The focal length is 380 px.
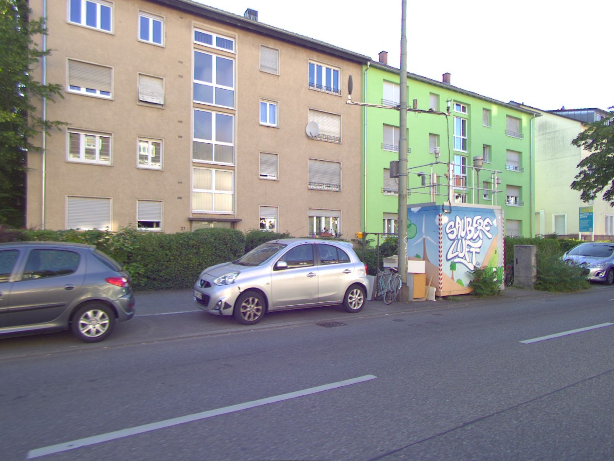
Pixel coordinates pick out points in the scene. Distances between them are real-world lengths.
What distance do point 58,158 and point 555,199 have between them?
143 ft

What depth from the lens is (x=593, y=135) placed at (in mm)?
22205

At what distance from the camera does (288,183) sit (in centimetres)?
2077

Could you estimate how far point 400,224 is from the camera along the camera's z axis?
959cm

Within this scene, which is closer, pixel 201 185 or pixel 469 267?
pixel 469 267

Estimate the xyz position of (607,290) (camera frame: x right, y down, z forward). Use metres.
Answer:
(9.06, 1.73, 11.79)

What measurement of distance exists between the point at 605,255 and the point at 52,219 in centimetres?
2146

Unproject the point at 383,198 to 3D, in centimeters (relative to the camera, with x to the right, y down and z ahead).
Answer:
(487, -194, 2431)

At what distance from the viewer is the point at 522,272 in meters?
12.7

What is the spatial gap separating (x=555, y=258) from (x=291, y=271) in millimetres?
10086

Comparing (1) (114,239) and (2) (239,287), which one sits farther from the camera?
(1) (114,239)

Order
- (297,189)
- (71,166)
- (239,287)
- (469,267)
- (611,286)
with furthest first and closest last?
(297,189), (71,166), (611,286), (469,267), (239,287)

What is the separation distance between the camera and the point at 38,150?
1463cm

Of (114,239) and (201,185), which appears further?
(201,185)

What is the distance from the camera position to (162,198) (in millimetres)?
17180

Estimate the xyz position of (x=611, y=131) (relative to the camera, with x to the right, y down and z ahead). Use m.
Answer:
(15.58, -4.88, 20.09)

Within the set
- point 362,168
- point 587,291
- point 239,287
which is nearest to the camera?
point 239,287

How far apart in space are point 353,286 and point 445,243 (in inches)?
137

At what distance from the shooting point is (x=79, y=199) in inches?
610

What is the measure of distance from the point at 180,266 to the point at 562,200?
41.4 meters

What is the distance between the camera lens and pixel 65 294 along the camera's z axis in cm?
524

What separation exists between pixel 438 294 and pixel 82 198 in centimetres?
1435

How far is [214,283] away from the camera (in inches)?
264
